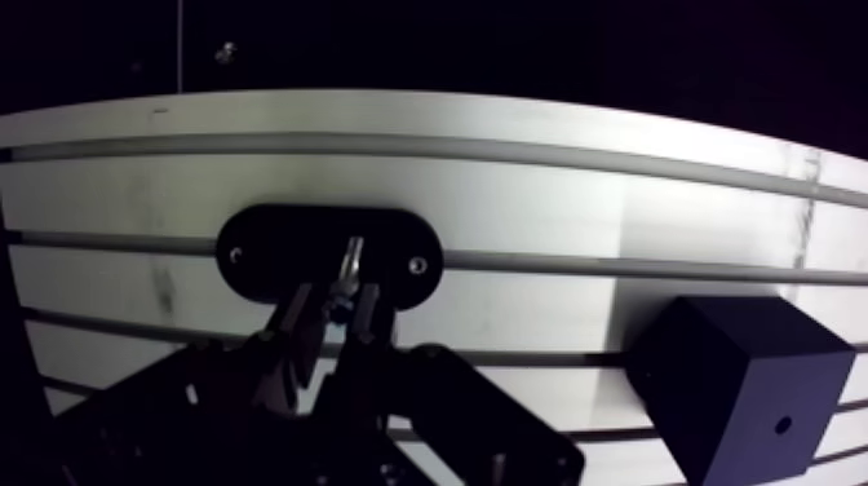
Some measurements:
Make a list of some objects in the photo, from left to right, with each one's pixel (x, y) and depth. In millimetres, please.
black oval plate: [264, 252], 210 mm
black box: [739, 390], 167 mm

